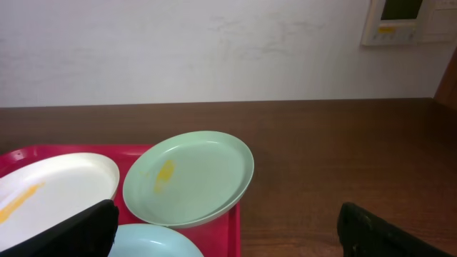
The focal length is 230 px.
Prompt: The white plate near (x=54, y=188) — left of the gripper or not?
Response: Yes

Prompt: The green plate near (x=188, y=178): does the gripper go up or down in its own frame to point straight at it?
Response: Down

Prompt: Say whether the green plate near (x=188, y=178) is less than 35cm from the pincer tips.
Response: Yes

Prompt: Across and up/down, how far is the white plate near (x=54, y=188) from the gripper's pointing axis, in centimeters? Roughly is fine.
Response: Left: 26cm, down: 16cm

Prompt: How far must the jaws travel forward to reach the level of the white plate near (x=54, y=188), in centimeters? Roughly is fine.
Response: 20cm

